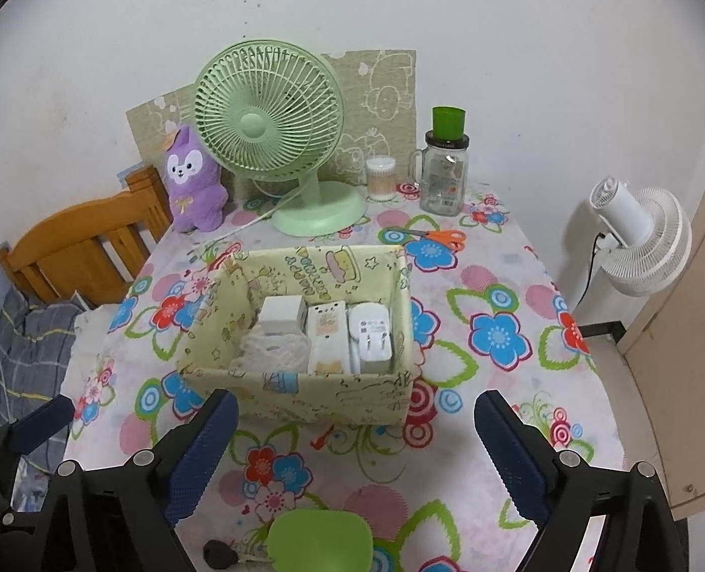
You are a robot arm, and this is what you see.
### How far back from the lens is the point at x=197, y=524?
That's 20.4 centimeters.

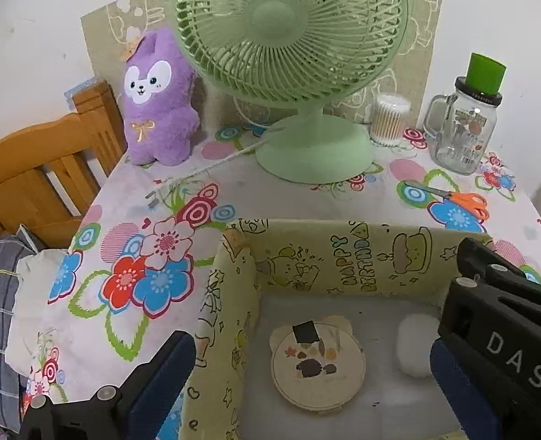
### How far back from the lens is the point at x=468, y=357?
That's 6.2 centimeters.

